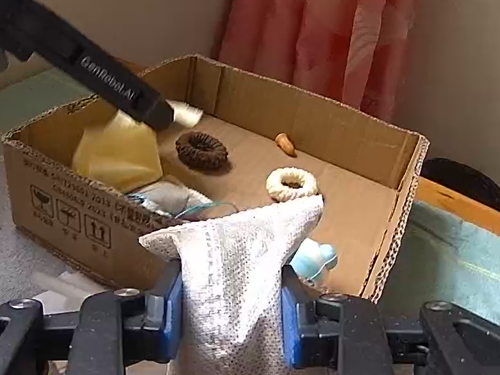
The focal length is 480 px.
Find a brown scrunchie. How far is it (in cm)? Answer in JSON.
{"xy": [199, 150], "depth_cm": 40.9}
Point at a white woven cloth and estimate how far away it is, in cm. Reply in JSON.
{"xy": [241, 240], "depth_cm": 14.2}
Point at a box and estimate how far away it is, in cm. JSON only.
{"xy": [366, 165], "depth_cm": 44.9}
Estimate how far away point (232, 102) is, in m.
0.48
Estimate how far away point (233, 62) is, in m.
0.94
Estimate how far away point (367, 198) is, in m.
0.42
